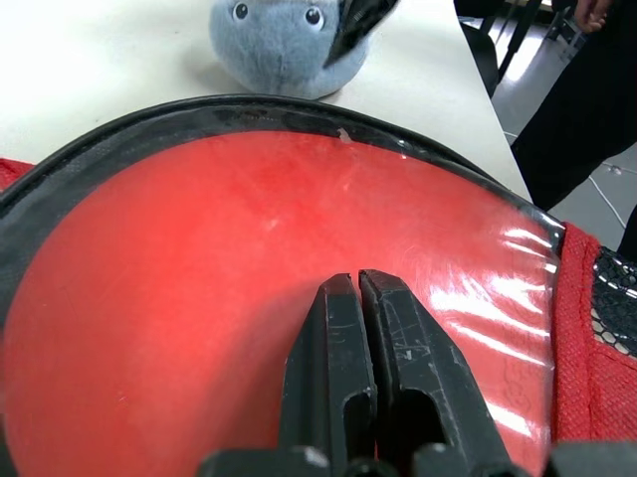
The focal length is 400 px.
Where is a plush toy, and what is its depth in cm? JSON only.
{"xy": [302, 49], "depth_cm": 16.9}
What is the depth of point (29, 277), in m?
0.095
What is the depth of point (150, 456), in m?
0.078
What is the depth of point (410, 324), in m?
0.070
